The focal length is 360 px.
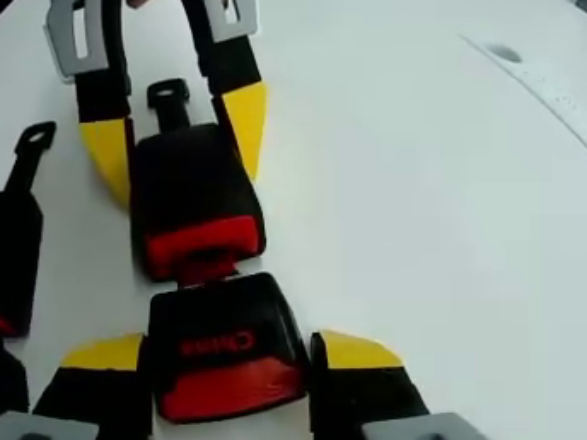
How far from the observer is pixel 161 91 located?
0.698 feet

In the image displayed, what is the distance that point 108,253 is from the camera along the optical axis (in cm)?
15.4

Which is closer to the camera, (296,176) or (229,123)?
(229,123)

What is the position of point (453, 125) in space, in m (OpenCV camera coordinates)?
(0.115, -0.062, 0.231)

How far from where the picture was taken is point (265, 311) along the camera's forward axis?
0.118 metres

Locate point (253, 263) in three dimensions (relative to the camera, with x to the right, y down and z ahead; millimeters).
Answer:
(-17, 19, 157)

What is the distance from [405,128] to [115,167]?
176mm

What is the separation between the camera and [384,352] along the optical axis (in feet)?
0.327

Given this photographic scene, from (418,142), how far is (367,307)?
118 mm

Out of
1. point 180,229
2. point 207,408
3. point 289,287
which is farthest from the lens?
point 289,287

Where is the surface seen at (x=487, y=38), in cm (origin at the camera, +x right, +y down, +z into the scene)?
(24.1, -19.9, 34.4)

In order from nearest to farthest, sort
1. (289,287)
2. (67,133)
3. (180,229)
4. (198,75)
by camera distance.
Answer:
1. (180,229)
2. (289,287)
3. (67,133)
4. (198,75)

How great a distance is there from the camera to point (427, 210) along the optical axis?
0.183m

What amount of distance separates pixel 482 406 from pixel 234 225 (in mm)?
129

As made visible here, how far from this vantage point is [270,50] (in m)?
0.282

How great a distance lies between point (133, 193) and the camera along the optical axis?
0.141 meters

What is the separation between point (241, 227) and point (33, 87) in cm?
26.4

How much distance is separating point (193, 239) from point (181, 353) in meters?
0.045

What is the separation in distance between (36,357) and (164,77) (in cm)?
21.9

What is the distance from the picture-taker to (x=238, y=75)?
153 mm

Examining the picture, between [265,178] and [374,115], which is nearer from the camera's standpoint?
[265,178]

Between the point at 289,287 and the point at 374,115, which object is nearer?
the point at 289,287

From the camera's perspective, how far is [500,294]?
6.05 inches
